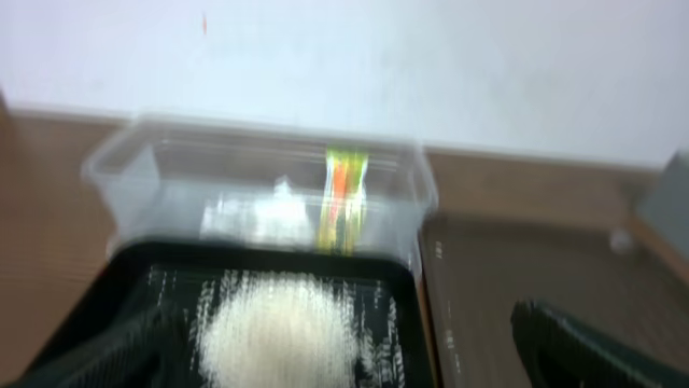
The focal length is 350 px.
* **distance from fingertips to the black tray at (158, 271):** 12 inches
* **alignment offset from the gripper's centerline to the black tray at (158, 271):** 7 inches to the left, then 6 inches down
